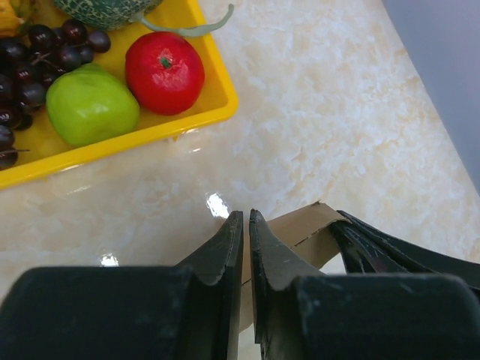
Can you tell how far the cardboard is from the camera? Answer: 0.192 metres.
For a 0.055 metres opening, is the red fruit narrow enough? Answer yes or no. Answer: No.
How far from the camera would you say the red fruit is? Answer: 0.256 metres.
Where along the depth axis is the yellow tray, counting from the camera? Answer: 0.292 metres.
